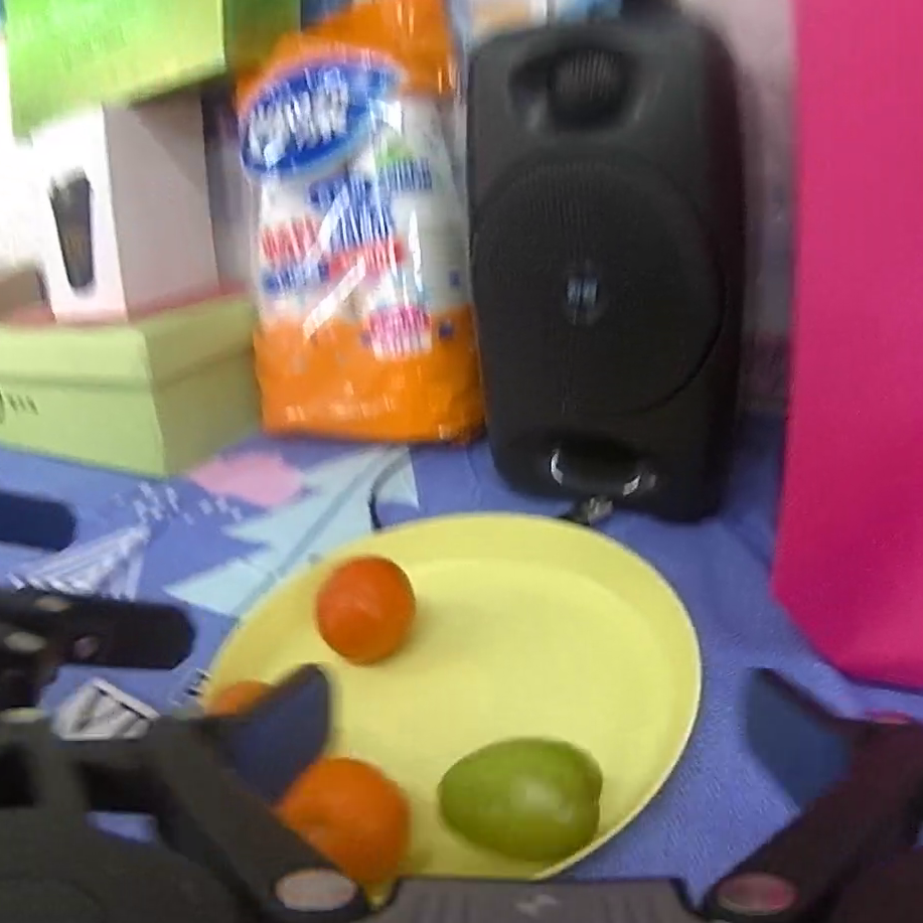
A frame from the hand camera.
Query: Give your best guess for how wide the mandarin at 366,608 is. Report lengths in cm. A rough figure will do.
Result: About 4 cm, judging by the image.
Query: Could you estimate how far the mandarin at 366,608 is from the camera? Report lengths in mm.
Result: Roughly 281 mm from the viewpoint.
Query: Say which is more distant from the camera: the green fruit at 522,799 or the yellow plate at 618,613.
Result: The yellow plate.
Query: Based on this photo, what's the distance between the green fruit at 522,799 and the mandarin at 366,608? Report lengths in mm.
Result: They're about 114 mm apart.
